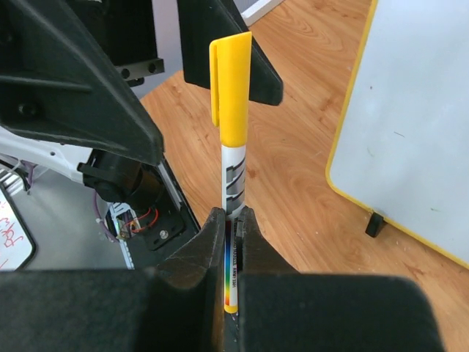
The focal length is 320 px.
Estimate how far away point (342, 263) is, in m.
0.40
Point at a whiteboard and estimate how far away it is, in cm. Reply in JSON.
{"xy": [445, 155], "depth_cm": 30.3}
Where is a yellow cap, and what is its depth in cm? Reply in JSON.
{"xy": [230, 48], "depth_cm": 10.6}
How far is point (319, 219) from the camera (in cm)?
43.3
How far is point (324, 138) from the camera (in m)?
0.49
